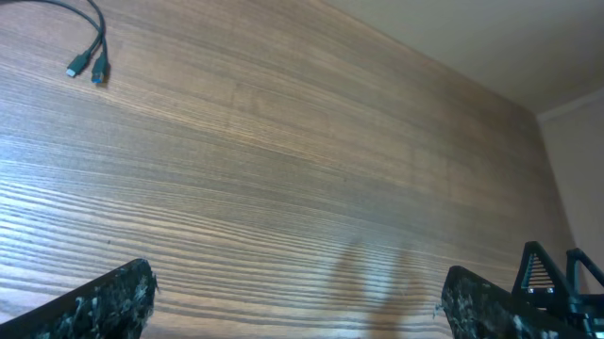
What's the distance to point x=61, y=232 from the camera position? 31.8 cm
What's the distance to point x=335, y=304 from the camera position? 43.5 cm
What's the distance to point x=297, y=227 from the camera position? 44.7 cm
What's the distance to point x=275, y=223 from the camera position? 43.3 cm
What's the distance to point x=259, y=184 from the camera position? 44.1 cm
